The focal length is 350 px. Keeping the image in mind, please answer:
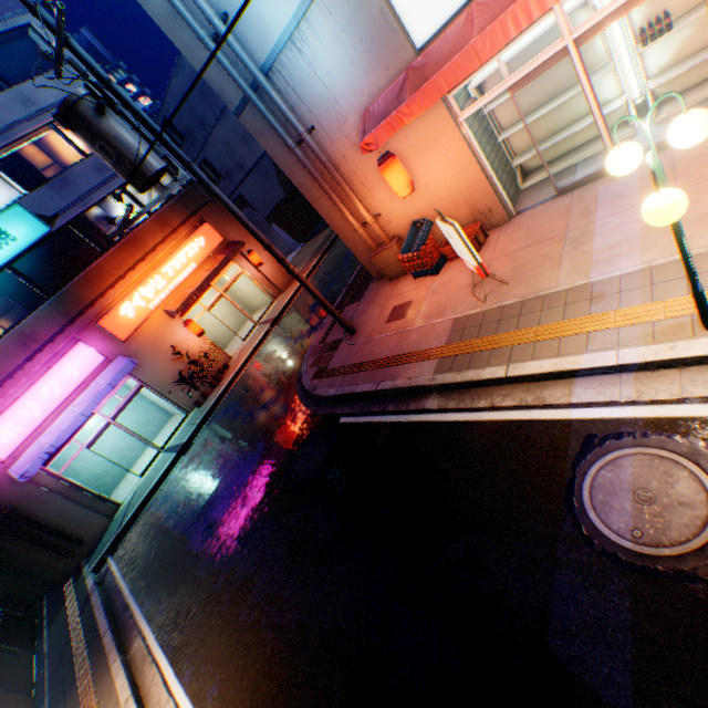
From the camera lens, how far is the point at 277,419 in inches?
396

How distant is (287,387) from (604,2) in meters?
10.9

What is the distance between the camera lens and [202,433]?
1376 cm

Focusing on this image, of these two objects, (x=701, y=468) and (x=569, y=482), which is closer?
(x=701, y=468)

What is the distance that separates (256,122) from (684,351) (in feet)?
31.7

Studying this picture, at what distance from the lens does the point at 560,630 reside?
318cm

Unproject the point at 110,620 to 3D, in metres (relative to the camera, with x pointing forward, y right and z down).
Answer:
(8.54, -5.88, 6.42)

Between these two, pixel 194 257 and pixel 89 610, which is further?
pixel 194 257

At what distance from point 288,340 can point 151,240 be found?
794 cm

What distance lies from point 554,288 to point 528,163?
190 inches

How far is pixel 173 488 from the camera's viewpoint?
12.0 meters

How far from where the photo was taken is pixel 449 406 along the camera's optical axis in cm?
588

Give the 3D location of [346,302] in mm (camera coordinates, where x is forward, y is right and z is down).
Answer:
(11898, -242, -1729)

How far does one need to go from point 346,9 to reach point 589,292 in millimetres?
6489

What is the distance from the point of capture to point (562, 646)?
3098 mm

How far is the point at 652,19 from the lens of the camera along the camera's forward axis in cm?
623

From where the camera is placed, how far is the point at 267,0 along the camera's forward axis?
6.75m

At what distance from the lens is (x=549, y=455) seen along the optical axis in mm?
4266

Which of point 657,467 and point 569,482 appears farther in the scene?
point 569,482

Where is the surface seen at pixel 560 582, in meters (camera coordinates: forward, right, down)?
(3.40, 1.98, 2.19)

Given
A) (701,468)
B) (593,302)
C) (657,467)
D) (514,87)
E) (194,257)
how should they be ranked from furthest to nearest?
(194,257) → (514,87) → (593,302) → (657,467) → (701,468)

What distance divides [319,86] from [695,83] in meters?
7.21

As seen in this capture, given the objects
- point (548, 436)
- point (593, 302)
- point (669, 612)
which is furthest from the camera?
point (593, 302)
